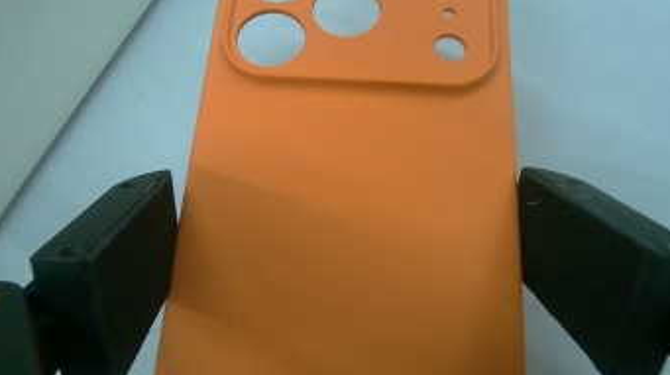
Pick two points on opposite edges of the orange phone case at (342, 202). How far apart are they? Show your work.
Real size ≈ 6.9 cm
Edge pixels: (185, 202), (515, 202)
Size in the image = 515 - 185 = 330 px
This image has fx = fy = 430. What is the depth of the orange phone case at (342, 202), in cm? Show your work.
Depth = focal length × real size / size in the image = 430 × 6.9 / 330 = 9.0 cm
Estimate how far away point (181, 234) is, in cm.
9.1
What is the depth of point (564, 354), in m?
0.115
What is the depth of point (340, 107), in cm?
9.3
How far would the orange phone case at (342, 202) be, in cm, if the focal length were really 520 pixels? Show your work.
Depth = focal length × real size / size in the image = 520 × 6.9 / 330 = 10.9 cm
